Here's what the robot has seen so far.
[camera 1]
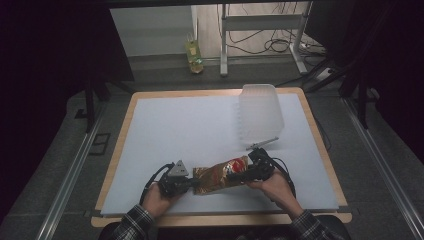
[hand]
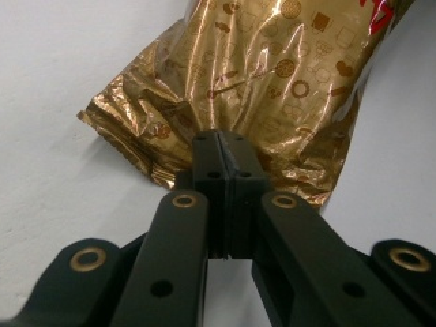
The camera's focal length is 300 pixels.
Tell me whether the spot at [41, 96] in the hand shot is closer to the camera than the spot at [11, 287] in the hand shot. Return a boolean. false
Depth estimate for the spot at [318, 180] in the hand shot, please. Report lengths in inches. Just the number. 3.9
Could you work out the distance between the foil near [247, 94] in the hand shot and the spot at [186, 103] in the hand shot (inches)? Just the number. 0.8
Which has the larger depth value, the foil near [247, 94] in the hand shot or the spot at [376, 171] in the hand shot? spot at [376, 171] in the hand shot
